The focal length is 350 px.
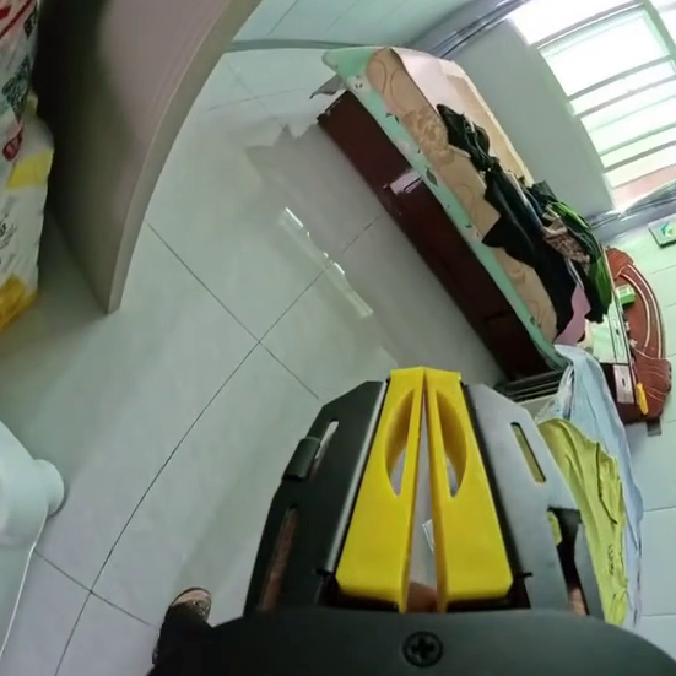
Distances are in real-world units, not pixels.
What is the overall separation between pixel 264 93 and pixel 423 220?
5.937ft

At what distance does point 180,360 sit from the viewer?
1.695m

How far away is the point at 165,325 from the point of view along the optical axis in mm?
1697

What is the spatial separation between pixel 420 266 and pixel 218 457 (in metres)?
2.382

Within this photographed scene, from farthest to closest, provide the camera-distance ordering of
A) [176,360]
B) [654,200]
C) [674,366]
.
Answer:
[654,200]
[674,366]
[176,360]

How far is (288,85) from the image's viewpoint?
2781 millimetres

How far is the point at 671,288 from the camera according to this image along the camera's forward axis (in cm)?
301.8

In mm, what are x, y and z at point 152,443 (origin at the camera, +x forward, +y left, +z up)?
(1487, 889, -456)

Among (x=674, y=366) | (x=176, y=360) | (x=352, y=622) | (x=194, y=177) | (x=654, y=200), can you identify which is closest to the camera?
(x=352, y=622)

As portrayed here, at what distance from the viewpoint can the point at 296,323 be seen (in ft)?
7.128

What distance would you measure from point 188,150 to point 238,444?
6.027 ft

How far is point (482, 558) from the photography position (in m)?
0.056

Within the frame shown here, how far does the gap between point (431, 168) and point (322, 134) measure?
1.037 metres

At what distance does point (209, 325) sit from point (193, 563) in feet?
3.887

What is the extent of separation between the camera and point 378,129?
2724 millimetres

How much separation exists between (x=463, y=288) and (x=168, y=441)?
282.7cm

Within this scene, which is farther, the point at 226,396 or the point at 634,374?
the point at 634,374

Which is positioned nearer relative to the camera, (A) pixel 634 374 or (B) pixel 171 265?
(B) pixel 171 265

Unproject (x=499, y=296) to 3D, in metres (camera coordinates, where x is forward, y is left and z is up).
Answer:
(3.087, -1.541, 0.435)

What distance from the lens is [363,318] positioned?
99.64 inches

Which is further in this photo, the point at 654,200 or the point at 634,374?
the point at 654,200

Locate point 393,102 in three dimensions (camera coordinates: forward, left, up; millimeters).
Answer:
(2388, -331, 1861)

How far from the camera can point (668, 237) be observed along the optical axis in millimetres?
3310
